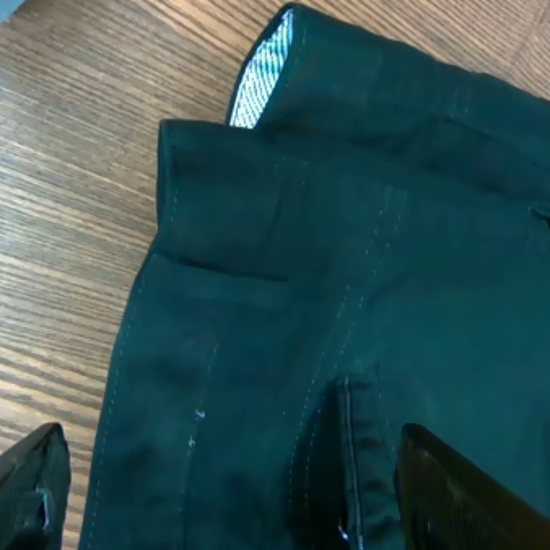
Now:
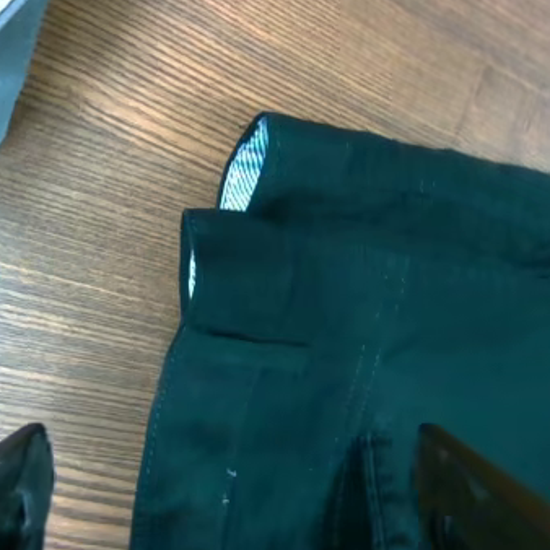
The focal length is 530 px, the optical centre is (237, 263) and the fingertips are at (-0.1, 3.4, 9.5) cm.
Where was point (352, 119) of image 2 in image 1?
[405, 32]
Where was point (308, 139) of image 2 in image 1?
[337, 43]
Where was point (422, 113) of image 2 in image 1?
[480, 35]
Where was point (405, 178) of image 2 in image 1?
[437, 100]
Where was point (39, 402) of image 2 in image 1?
[46, 299]
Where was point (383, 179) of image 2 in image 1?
[412, 100]
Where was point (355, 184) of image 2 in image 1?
[382, 102]
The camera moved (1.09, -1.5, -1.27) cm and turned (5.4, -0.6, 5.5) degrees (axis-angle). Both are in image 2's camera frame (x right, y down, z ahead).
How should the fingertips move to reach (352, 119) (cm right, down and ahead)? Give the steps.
Match in image 1: (405, 32)
Lens distortion: small
Corrected for the turn = (405, 32) rotated by (-5.4, 0.6, -5.5) degrees = (385, 74)
Shift in y = 74 - 119 = -45 px
Pixels from centre = 74 - 263 = -189 px
Depth = (focal length * move down - pixels from centre * move ahead) / shift = (530 * (-1.5) - (-189) * (-1.27)) / (-45) = (-795 - 240.03) / (-45) = -1035.03 / (-45) = 23.0 cm
Right of the camera = (x - centre x) * depth / focal length = (352 - 237) * 23.0 / 530 = 5.0 cm
Down from the camera = (y - centre y) * depth / focal length = (119 - 263) * 23.0 / 530 = -6.2 cm
Offset = (right, down, depth) - fingertips = (5.0, -6.2, 23.0) - (-0.1, 3.4, 9.5) = (5.1, -9.6, 13.5) cm
Is that point where the fingertips would close? no
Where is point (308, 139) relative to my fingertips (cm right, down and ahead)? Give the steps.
Match in image 1: (337, 43)
Lens distortion: small
Corrected for the turn = (337, 43) rotated by (-5.4, 0.6, -5.5) degrees = (321, 91)
Shift in y = 91 - 139 = -48 px
Pixels from centre = 91 - 263 = -172 px
Depth = (focal length * move down - pixels from centre * move ahead) / shift = (530 * (-1.5) - (-172) * (-1.27)) / (-48) = (-795 - 218.44) / (-48) = -1013.44 / (-48) = 21.1 cm
Right of the camera = (x - centre x) * depth / focal length = (308 - 237) * 21.1 / 530 = 2.8 cm
Down from the camera = (y - centre y) * depth / focal length = (139 - 263) * 21.1 / 530 = -4.9 cm
Offset = (right, down, depth) - fingertips = (2.8, -4.9, 21.1) - (-0.1, 3.4, 9.5) = (2.9, -8.3, 11.6) cm
Is that point where the fingertips would close? no
